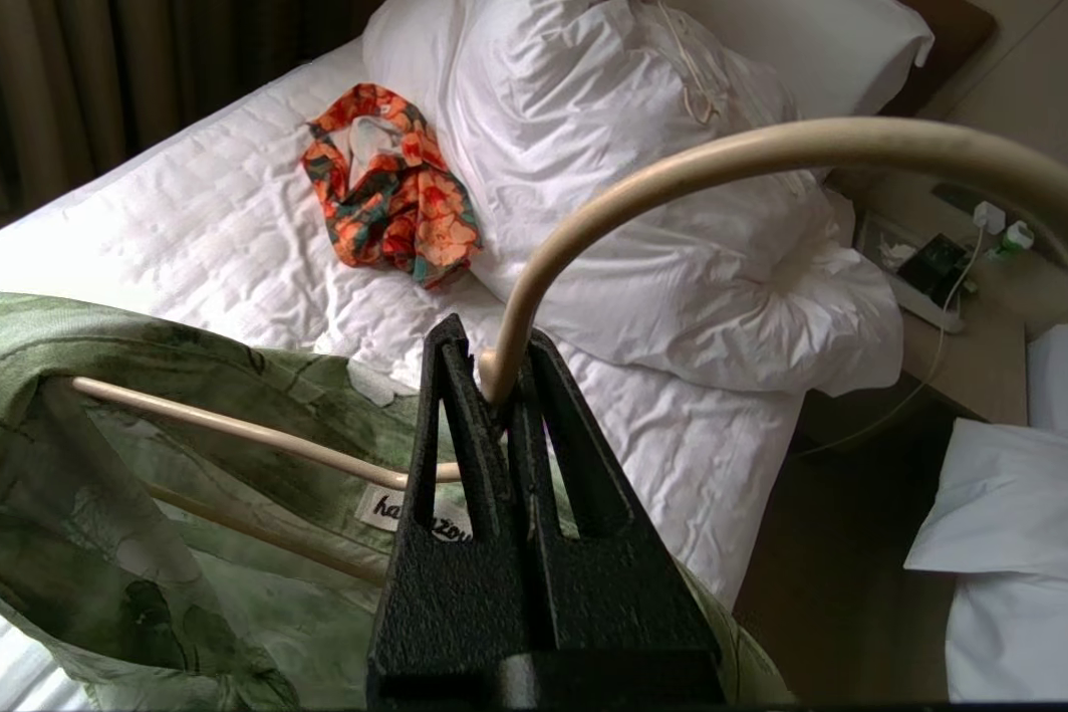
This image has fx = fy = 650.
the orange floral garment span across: 22.9 cm
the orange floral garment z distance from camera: 104.1 cm
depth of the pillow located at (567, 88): 97.8 cm
